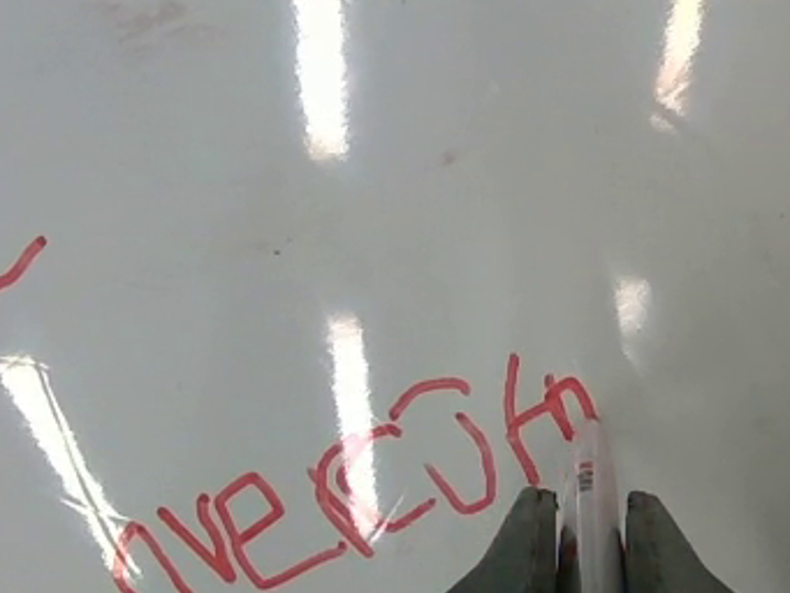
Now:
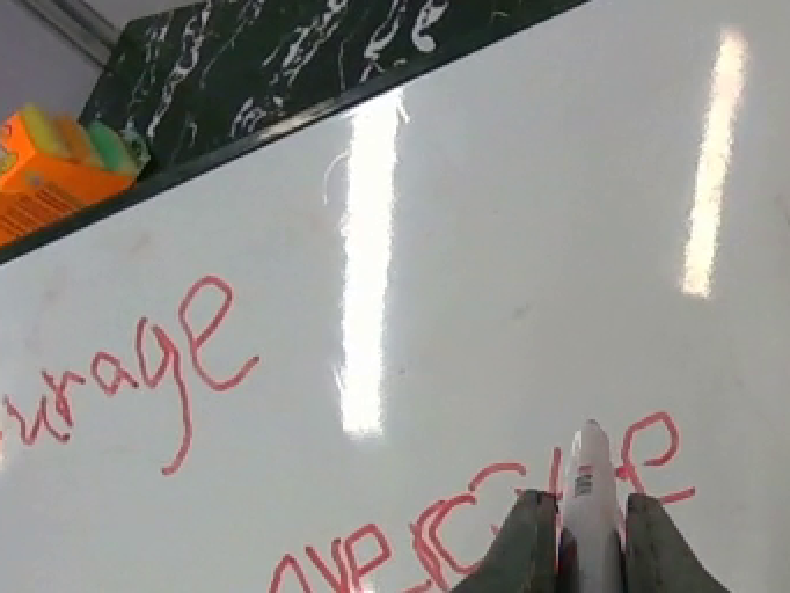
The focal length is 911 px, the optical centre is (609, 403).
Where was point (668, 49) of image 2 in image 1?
out of view
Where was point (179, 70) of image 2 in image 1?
out of view
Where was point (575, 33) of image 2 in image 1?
out of view
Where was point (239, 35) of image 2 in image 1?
out of view
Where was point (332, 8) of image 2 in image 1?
out of view
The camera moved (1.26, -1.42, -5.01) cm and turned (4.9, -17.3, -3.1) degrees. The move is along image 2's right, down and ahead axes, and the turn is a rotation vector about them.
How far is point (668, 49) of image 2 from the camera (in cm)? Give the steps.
Same point in image 1: out of view, so can't triangulate
Estimated depth ≈ 27.5 cm
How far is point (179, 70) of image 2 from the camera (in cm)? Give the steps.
Same point in image 1: out of view, so can't triangulate
Estimated depth ≈ 74.9 cm
